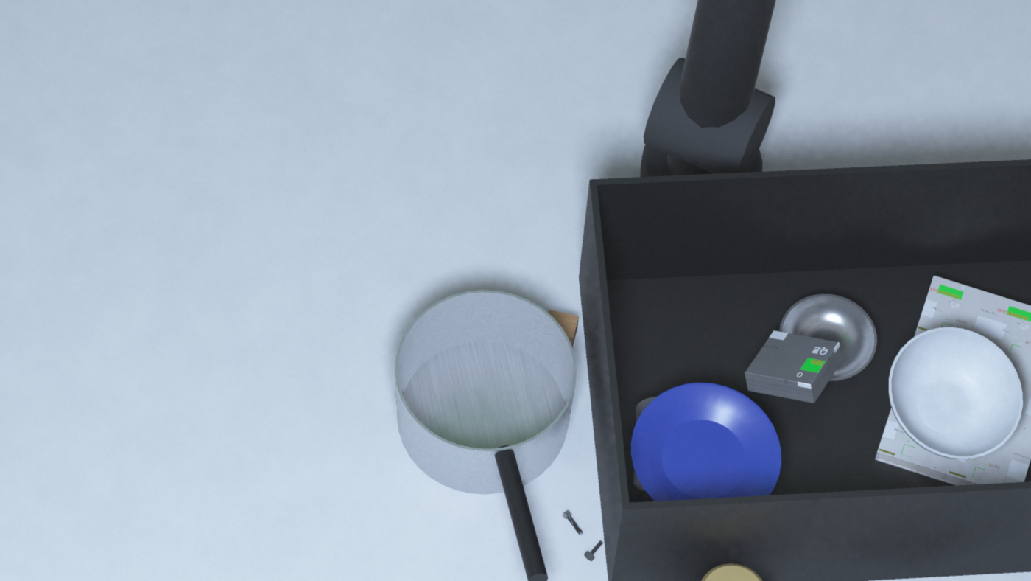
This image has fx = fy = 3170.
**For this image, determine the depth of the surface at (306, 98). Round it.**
approximately 3.8 meters

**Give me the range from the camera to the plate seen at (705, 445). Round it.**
approximately 3.5 meters

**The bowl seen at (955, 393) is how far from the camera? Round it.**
approximately 3.6 meters

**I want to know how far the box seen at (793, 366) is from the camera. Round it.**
approximately 3.5 meters

